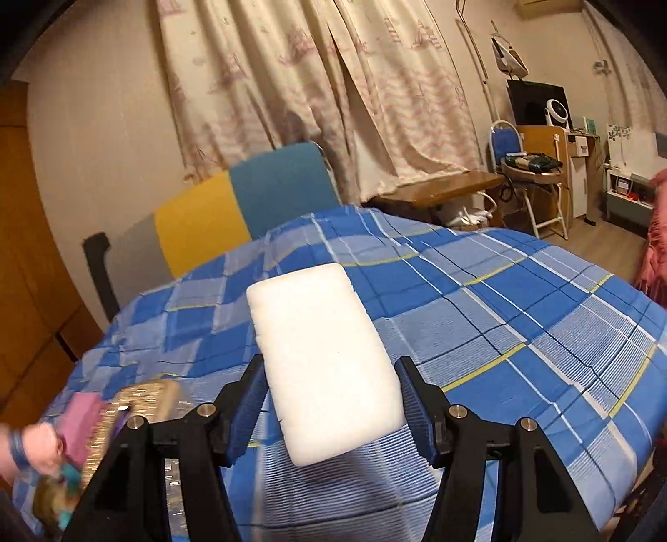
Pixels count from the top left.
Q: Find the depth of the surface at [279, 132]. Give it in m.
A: ~1.001 metres
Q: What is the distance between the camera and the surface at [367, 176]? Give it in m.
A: ~1.101 metres
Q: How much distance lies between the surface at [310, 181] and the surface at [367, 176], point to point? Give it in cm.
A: ~30.1 centimetres
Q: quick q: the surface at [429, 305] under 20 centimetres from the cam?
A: No
